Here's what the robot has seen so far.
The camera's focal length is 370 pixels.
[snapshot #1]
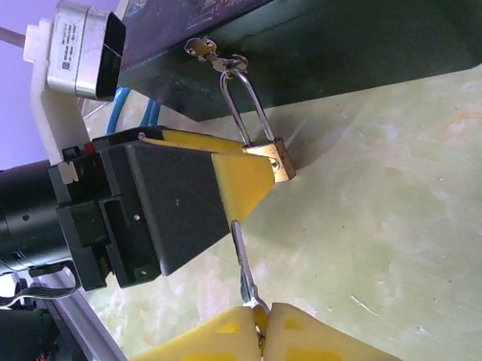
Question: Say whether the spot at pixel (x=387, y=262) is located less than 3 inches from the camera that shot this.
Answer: no

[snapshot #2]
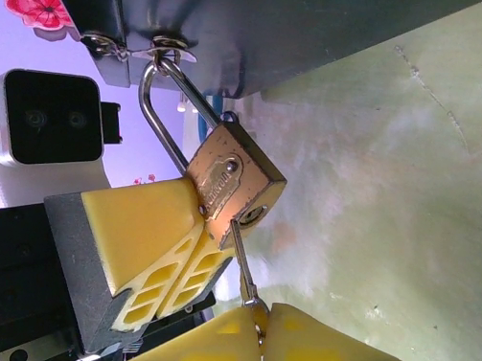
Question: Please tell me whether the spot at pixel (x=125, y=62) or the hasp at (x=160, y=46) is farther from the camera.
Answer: the spot at pixel (x=125, y=62)

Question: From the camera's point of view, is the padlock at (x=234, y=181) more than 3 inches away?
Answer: yes

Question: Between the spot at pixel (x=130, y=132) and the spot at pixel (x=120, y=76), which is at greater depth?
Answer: the spot at pixel (x=130, y=132)

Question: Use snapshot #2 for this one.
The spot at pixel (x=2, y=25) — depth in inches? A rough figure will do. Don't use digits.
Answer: twenty-four inches

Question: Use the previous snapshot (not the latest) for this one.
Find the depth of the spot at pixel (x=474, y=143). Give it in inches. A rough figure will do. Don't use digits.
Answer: six inches

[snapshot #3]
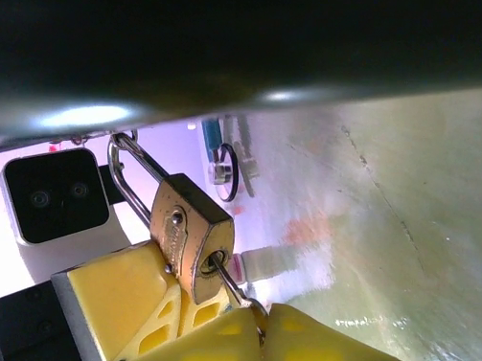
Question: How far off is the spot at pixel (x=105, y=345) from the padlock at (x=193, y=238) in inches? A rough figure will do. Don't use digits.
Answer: two inches

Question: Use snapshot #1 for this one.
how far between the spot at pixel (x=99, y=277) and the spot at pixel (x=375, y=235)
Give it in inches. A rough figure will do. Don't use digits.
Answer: five inches

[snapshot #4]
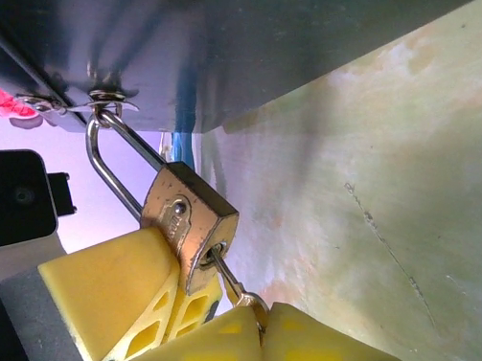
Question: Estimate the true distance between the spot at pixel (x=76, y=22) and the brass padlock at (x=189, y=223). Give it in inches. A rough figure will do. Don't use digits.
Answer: two inches

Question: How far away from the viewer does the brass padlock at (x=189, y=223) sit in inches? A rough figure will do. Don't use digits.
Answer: four inches

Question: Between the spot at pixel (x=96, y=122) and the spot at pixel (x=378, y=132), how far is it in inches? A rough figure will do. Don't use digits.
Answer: four inches

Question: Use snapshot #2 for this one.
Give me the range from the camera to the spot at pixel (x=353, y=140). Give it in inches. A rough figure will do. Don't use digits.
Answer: five inches

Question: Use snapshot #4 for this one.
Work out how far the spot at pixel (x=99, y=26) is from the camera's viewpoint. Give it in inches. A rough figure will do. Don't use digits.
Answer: three inches

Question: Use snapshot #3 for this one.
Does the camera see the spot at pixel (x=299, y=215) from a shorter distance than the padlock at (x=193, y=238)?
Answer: no

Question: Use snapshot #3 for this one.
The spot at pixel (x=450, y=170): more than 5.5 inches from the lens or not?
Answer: no

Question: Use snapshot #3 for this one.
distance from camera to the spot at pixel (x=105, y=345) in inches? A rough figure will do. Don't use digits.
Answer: five inches

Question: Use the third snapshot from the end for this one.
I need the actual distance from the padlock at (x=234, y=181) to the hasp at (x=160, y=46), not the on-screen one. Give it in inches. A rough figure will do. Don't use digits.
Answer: two inches

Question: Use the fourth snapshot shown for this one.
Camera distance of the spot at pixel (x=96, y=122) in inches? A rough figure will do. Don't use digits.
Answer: five inches

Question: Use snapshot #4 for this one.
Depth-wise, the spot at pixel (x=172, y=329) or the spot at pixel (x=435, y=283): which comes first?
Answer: the spot at pixel (x=435, y=283)

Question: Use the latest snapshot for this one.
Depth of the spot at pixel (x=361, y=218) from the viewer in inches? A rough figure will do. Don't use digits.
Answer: four inches

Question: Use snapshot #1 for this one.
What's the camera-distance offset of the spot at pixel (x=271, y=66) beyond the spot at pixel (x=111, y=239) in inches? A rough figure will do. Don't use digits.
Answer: two inches

